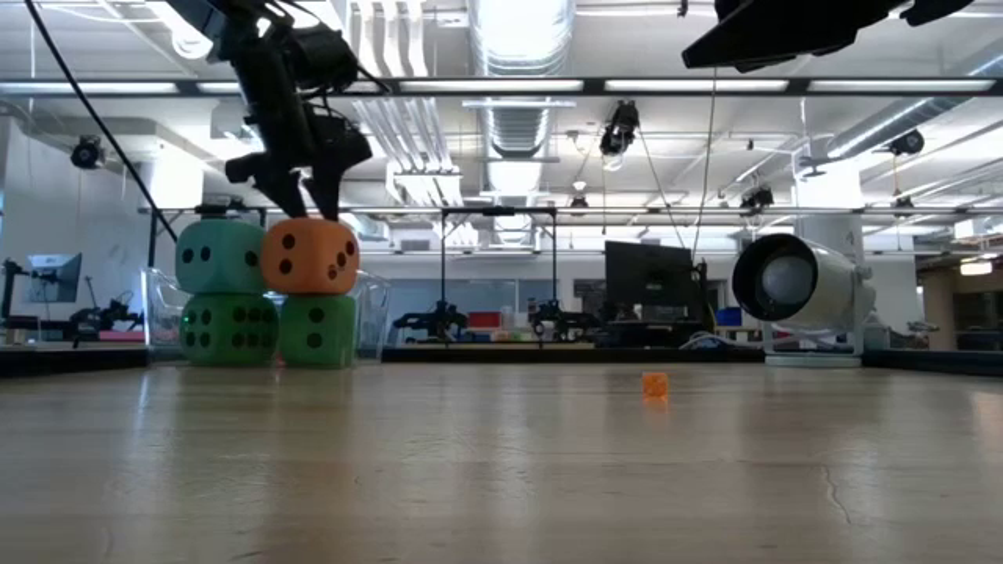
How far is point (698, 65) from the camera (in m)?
0.308
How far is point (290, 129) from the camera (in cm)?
56.8
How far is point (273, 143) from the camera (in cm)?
56.9
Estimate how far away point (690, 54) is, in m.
0.312
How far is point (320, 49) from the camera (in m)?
0.580
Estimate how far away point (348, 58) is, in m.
0.605
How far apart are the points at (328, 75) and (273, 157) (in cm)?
11.5
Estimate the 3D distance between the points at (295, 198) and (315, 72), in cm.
15.3
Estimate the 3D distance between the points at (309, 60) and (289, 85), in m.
0.038
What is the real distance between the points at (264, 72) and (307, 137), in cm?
7.7
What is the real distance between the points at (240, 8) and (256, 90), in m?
0.078
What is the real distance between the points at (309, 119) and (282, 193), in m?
0.096
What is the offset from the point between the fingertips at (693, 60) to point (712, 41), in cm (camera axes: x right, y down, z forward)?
0.8, -0.7, -0.9
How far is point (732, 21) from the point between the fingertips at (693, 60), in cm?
2.8
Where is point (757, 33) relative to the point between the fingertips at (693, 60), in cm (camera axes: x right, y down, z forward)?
3.2, -0.9, -1.5
